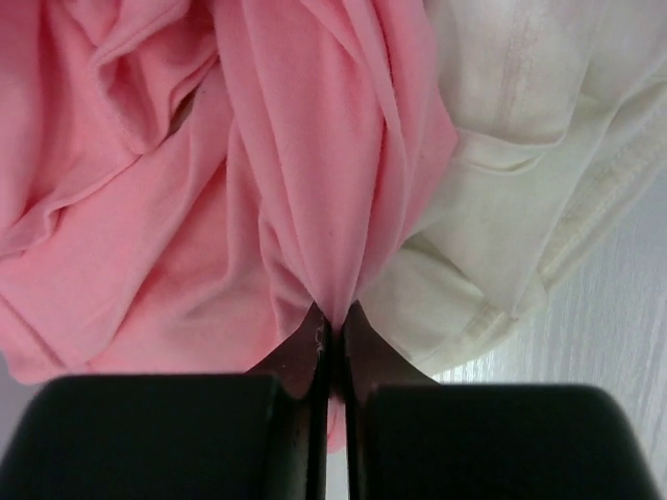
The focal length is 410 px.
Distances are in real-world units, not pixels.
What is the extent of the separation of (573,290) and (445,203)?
0.057 metres

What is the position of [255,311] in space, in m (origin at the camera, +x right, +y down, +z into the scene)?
(-0.031, 0.022, 0.152)

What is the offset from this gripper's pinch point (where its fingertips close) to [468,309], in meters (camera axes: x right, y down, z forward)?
(0.050, 0.003, 0.003)

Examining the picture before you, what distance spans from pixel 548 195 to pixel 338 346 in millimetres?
84

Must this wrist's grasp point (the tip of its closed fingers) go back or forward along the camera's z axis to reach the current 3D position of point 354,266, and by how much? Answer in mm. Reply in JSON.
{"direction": "back", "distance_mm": 26}

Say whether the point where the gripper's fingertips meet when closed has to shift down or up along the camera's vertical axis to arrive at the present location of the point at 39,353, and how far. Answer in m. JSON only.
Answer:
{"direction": "down", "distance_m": 0.030}

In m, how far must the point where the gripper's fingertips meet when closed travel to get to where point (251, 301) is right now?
0.031

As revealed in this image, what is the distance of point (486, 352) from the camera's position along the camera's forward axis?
6.30 inches

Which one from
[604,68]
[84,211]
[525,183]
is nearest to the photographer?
[604,68]

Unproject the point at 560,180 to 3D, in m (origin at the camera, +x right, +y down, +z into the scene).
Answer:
(0.070, -0.022, 0.128)

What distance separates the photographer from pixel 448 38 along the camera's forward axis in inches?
4.66

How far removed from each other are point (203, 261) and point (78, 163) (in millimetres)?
61

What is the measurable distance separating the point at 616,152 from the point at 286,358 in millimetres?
115

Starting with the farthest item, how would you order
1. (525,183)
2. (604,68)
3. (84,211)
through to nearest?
(84,211) → (525,183) → (604,68)

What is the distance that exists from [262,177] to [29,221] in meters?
0.102

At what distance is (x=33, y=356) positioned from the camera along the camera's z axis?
193 mm

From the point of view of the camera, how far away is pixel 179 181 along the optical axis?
140 millimetres

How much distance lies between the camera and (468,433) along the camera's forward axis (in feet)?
0.103

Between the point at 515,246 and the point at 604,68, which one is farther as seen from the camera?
the point at 515,246

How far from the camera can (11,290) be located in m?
0.182

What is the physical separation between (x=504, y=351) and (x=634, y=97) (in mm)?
97

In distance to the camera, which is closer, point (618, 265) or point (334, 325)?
point (334, 325)

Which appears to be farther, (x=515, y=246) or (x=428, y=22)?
(x=515, y=246)

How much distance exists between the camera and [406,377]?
80 mm

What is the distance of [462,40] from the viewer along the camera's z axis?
4.65 inches

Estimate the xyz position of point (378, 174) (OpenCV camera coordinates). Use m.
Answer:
(0.012, -0.023, 0.121)

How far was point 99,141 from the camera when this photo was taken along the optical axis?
14.5 centimetres
